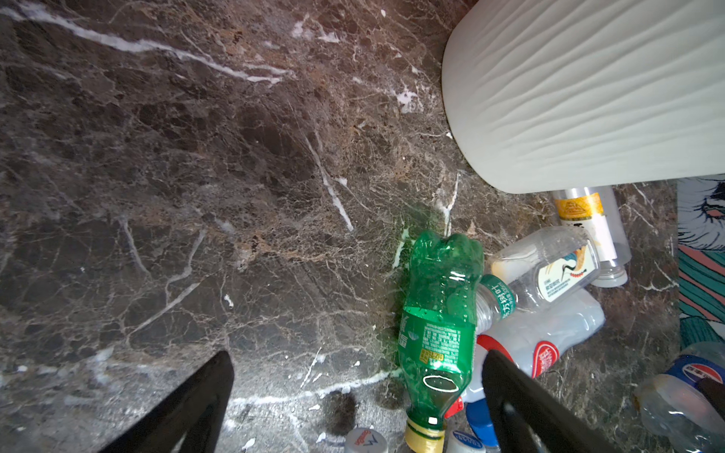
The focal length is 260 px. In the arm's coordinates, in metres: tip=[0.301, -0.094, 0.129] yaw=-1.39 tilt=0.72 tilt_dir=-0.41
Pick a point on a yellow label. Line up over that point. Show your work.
Yellow label: pixel (580, 208)
Spot straight below the gripper: (287, 305)
Gap right in the picture ~ 0.354 m
Gap up in the picture ~ 0.087 m
Picture right, in the arm's axes = (cos(yaw), sin(yaw)) = (cos(-1.39), sin(-1.39)) = (0.180, -0.984)
Picture up, in the arm's axes = (-sin(yaw), cos(yaw)) = (0.984, 0.180)
Move = gap right * picture right + gap up * picture up = 0.354 * (0.180, -0.984) + 0.087 * (0.984, 0.180) = (0.149, -0.333) m
Target = tip + move = (0.301, -0.094) + (0.149, -0.333) = (0.450, -0.427) m
Distance to move = sqrt(0.149**2 + (-0.333)**2) = 0.365 m
Lined up before the move (within 0.02 m)? 0.365 >= 0.02, so no
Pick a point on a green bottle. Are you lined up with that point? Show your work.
Green bottle: pixel (436, 338)
Spot straight below the gripper: (287, 305)
Gap right in the picture ~ 0.100 m
Gap up in the picture ~ -0.022 m
Picture right, in the arm's axes = (cos(yaw), sin(yaw)) = (cos(-1.39), sin(-1.39)) = (0.180, -0.984)
Picture up, in the arm's axes = (-sin(yaw), cos(yaw)) = (0.984, 0.180)
Move = gap right * picture right + gap up * picture up = 0.100 * (0.180, -0.984) + (-0.022) * (0.984, 0.180) = (-0.004, -0.102) m
Target = tip + move = (0.301, -0.094) + (-0.004, -0.102) = (0.297, -0.196) m
Distance to move = sqrt((-0.004)**2 + (-0.102)**2) = 0.102 m
Lined up (within 0.02 m)? 0.102 >= 0.02, so no
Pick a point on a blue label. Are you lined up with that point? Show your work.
Blue label: pixel (466, 439)
Spot straight below the gripper: (287, 305)
Gap right in the picture ~ 0.151 m
Gap up in the picture ~ -0.116 m
Picture right, in the arm's axes = (cos(yaw), sin(yaw)) = (cos(-1.39), sin(-1.39)) = (0.180, -0.984)
Picture up, in the arm's axes = (-sin(yaw), cos(yaw)) = (0.984, 0.180)
Move = gap right * picture right + gap up * picture up = 0.151 * (0.180, -0.984) + (-0.116) * (0.984, 0.180) = (-0.087, -0.169) m
Target = tip + move = (0.301, -0.094) + (-0.087, -0.169) = (0.214, -0.263) m
Distance to move = sqrt((-0.087)**2 + (-0.169)**2) = 0.190 m
Lined up (within 0.02 m)? 0.190 >= 0.02, so no
